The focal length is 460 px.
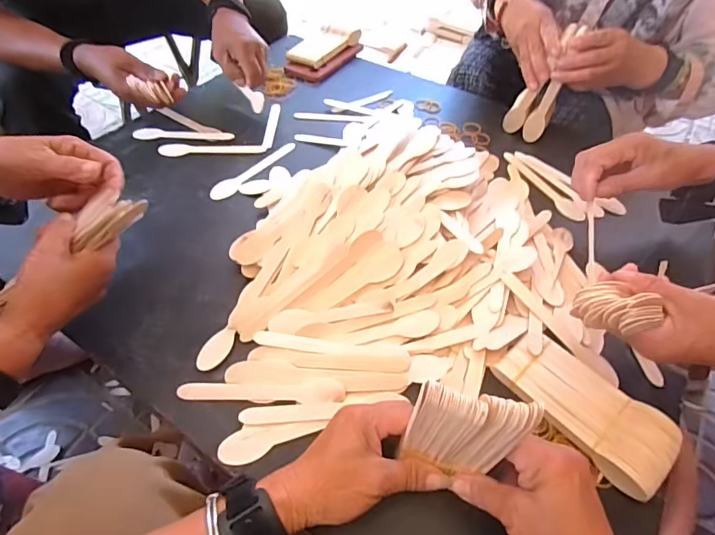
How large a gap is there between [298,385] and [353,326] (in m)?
0.08

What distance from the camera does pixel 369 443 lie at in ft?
1.15

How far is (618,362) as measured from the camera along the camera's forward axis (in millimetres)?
486

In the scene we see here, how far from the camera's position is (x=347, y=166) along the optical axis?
0.58 m

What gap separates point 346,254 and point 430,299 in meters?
0.10

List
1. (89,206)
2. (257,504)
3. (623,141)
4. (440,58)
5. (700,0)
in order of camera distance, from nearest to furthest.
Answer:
(257,504)
(89,206)
(623,141)
(700,0)
(440,58)

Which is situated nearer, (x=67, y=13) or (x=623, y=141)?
(x=623, y=141)

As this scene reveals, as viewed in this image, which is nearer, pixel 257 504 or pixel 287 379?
pixel 257 504

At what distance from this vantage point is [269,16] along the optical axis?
0.94m

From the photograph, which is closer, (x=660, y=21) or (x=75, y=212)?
(x=75, y=212)

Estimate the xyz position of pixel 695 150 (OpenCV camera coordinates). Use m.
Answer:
(0.368, -0.128, 0.488)

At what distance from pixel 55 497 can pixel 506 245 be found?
490 mm

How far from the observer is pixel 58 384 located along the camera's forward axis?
0.91 metres

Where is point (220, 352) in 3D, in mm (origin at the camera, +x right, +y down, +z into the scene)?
(-137, 84, 466)

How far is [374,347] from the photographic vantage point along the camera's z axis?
464 mm

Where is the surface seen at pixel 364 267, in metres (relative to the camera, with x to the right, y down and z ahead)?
(0.008, -0.001, 0.503)

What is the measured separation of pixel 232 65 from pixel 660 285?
2.047 feet

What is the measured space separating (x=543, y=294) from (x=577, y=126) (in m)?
0.51

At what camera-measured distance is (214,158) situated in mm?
666

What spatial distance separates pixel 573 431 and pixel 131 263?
48.6cm

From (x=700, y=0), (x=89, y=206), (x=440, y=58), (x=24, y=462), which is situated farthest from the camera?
(x=440, y=58)

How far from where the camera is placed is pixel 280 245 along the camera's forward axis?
0.52m

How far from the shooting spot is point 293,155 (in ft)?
2.16
